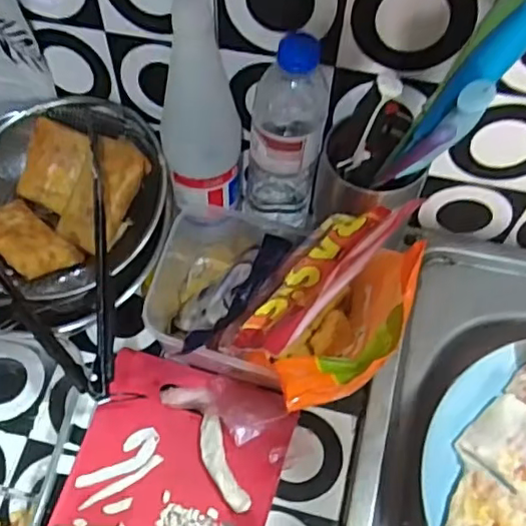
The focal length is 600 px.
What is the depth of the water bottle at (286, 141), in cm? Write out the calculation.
Edge pixels: (305, 32), (269, 218)
Real size ≈ 16.4 cm
Size in pixels = √((305 − 269)² + (218 − 32)²) = 189 px
Distance from the camera = focal length × real size / size in pixels = 600 × 16.4 / 189 = 52.1 cm
